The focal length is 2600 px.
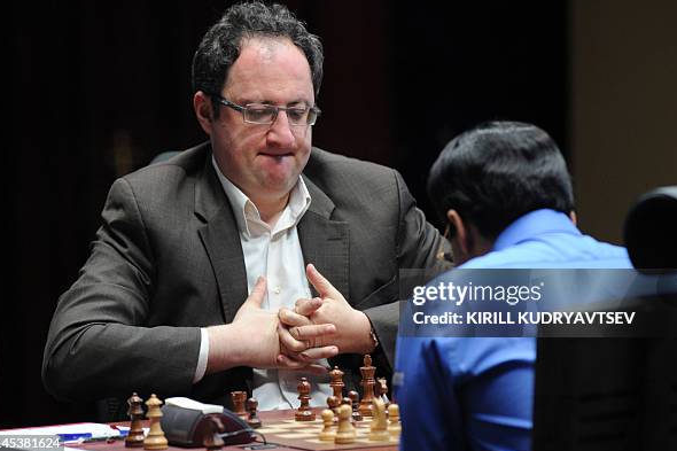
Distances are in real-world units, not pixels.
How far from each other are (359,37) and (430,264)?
5.40 m

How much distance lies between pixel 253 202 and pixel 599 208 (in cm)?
571

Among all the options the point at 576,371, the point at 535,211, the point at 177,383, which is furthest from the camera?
the point at 177,383

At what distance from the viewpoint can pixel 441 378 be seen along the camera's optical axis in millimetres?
3684

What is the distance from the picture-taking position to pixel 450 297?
3762mm

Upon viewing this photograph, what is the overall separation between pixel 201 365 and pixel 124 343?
179 mm

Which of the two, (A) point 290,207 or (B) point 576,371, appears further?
(A) point 290,207

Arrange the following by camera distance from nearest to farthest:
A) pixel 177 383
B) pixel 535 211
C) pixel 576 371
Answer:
pixel 576 371, pixel 535 211, pixel 177 383

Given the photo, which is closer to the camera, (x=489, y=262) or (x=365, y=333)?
(x=489, y=262)

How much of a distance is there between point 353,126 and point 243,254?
18.7 feet

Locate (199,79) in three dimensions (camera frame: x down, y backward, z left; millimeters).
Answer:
(-377, -6722, 360)

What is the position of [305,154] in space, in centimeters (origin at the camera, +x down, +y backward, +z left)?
(-18, -649, 8)

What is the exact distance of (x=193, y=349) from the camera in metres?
5.83

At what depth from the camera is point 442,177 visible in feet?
13.7

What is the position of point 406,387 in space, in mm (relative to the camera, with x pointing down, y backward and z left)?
(233, -3752, -99)

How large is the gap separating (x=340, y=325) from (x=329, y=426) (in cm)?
127

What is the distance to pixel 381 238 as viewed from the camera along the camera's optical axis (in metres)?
6.79

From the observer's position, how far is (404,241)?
6.95m

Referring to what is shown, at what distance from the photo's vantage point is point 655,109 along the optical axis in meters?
11.6

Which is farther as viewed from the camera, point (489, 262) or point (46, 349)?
point (46, 349)

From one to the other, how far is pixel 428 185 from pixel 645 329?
899 mm

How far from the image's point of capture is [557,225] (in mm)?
3998

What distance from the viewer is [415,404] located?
147 inches
